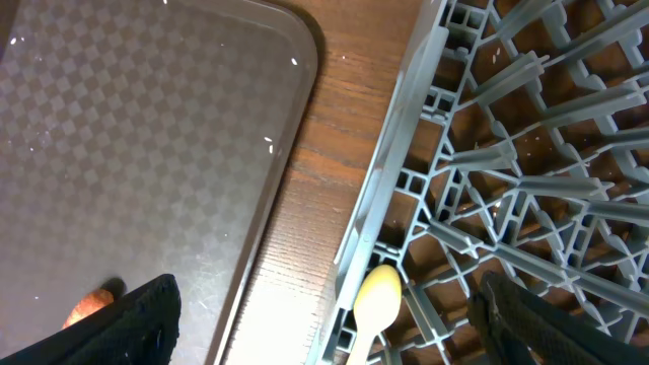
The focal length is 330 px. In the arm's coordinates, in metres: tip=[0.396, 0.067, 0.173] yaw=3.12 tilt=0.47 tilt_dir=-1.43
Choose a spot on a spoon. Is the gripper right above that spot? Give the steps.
Spoon: at (377, 303)
Spot straight below the gripper: (340, 229)
Error right in the image: about 0.029 m
Error up in the image: about -0.050 m
Image right, in the arm's axes = (cos(yaw), sin(yaw)) = (cos(3.12), sin(3.12)) = (-1.000, 0.022)
Image up, in the arm's axes = (-sin(yaw), cos(yaw)) = (-0.022, -1.000)
Move = error right * image right + error up * image up = 0.029 * (-1.000, 0.022) + (-0.050) * (-0.022, -1.000) = (-0.028, 0.051) m
Goal = tip + move = (0.396, 0.067) + (-0.028, 0.051) = (0.368, 0.118) m
Distance to move = sqrt((-0.028)^2 + 0.051^2) = 0.058 m
Lined up (within 0.02 m)? 0.058 >= 0.02, so no
